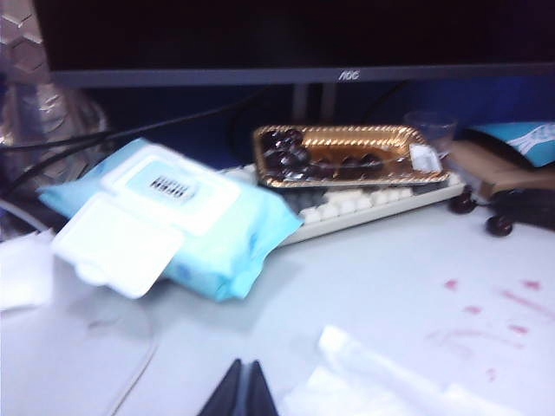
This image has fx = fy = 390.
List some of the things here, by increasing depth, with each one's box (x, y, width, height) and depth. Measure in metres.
1. white tissue: [279, 326, 242, 90]; 0.302 m
2. teal plastic packet: [39, 139, 263, 162]; 0.334 m
3. blue wet wipes pack: [39, 139, 263, 162]; 0.355 m
4. black computer monitor: [35, 0, 520, 87]; 0.368 m
5. white tissue: [0, 231, 54, 80]; 0.402 m
6. white keyboard: [224, 165, 241, 80]; 0.452 m
7. dark red cherry: [314, 158, 22, 21]; 0.473 m
8. dark red cherry: [486, 215, 27, 22]; 0.483 m
9. dark red cherry: [342, 156, 19, 12]; 0.492 m
10. dark red cherry: [290, 146, 20, 18]; 0.493 m
11. dark red cherry: [361, 153, 22, 19]; 0.495 m
12. dark red cherry: [261, 130, 23, 22]; 0.508 m
13. dark red cherry: [284, 129, 20, 17]; 0.524 m
14. dark red cherry: [449, 185, 27, 29]; 0.528 m
15. gold plastic tray: [252, 125, 196, 63]; 0.555 m
16. clear plastic cup: [403, 111, 53, 48]; 0.585 m
17. blue wet wipes pack: [469, 121, 86, 46]; 0.607 m
18. brown cardboard box: [449, 140, 106, 58]; 0.611 m

